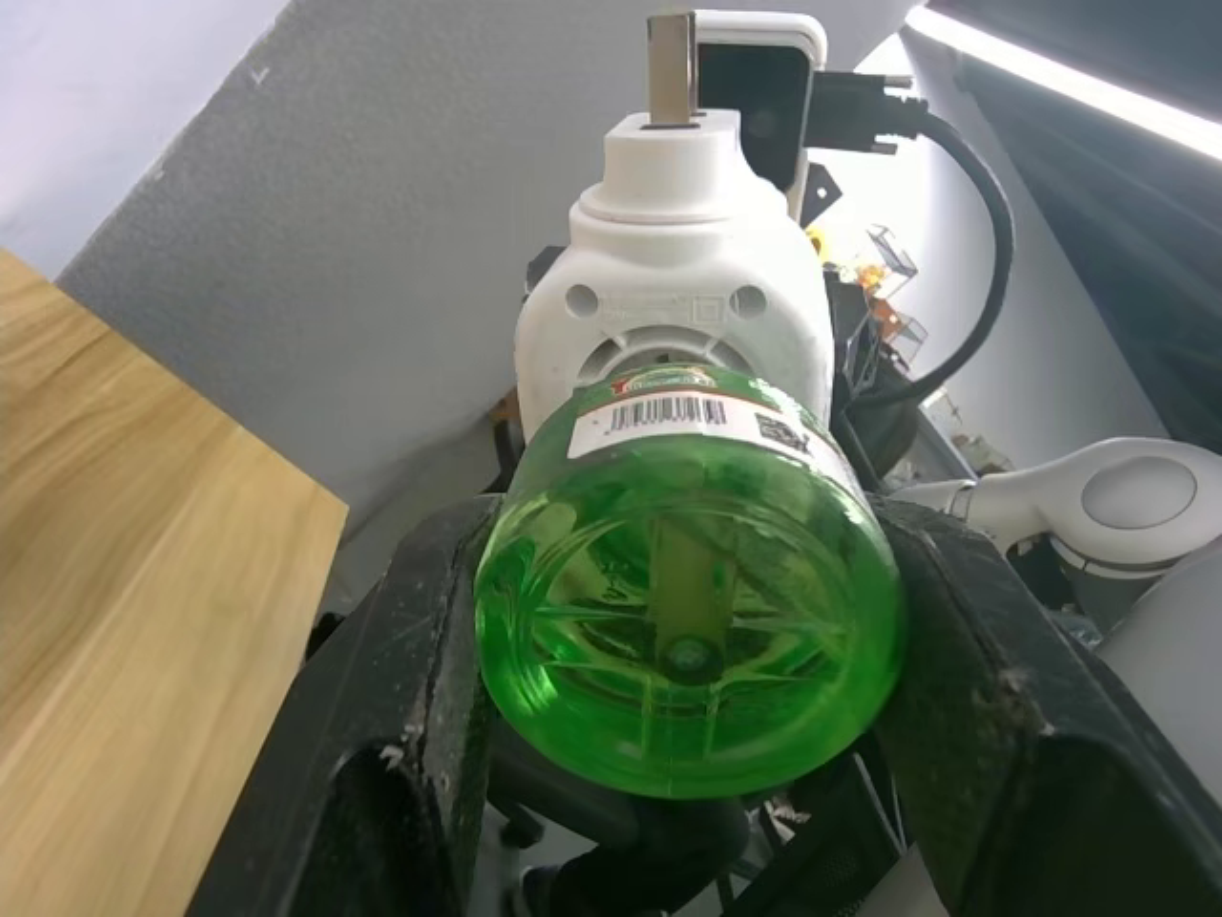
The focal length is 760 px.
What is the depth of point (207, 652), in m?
0.385
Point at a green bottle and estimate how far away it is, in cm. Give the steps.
Pixel: (690, 612)
Edges: (476, 593), (893, 571)
Span in the image = sqrt((893 - 476)**2 + (593 - 571)**2) = 418 px
Actual span ~ 4.1 cm
Distance from the camera = focal length * actual span / span in the image = 760 * 4.1 / 418 = 7.5 cm
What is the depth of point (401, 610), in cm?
7.0
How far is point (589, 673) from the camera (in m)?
0.081
